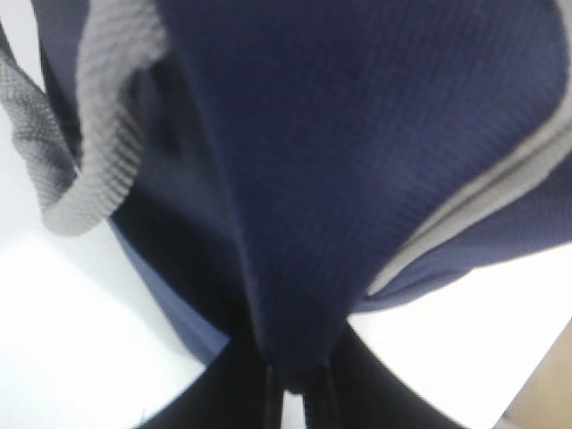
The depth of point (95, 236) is 23.8 centimetres.
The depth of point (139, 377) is 22.6 centimetres.
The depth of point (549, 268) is 31.2 centimetres.
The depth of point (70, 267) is 23.1 centimetres.
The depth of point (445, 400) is 26.6 centimetres.
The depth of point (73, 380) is 21.8 centimetres.
